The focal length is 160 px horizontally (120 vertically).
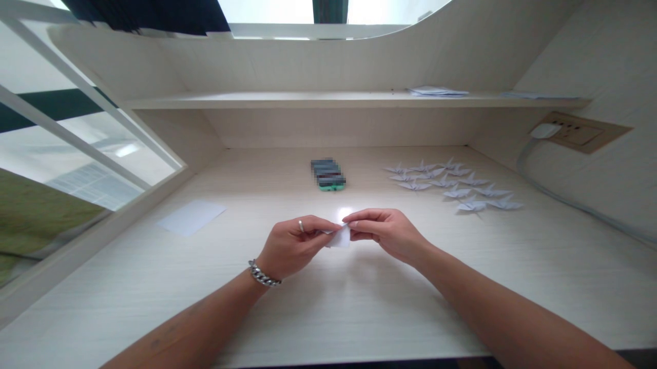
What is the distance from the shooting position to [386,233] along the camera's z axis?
0.693 feet

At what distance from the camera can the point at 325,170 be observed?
1.422ft

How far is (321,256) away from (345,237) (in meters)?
0.081

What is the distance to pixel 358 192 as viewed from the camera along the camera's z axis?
416 millimetres

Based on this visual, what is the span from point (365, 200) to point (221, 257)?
31.6 cm

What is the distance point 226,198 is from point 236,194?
2.4 cm

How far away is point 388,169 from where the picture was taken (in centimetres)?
49.6

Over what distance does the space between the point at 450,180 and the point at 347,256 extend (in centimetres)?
37.7

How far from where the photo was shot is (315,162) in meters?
0.478

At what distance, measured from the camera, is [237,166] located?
61.0cm

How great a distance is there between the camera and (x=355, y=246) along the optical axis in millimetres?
291

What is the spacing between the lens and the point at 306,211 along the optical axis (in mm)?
365

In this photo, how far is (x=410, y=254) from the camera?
0.677 ft

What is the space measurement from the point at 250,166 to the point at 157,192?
0.909 ft

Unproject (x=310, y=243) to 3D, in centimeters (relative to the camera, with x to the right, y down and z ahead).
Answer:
(-3.1, 9.7, 20.2)

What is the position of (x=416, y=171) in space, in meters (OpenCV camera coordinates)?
(0.244, -0.057, 0.487)

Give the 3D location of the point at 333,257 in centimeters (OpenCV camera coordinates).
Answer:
(-0.2, 16.3, 27.3)
